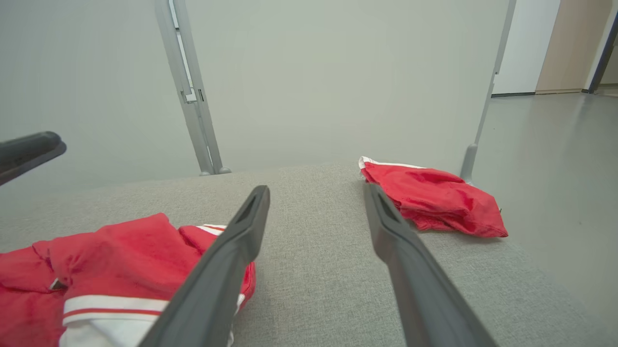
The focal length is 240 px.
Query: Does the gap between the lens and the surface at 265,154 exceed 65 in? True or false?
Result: false
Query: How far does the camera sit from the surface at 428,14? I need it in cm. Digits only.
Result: 69.6
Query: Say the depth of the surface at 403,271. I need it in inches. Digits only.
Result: 2.7
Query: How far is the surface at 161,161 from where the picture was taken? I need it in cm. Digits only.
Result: 77.5
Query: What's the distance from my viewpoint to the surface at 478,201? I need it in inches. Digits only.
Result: 11.9
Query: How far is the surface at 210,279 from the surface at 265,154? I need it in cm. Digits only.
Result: 77.5
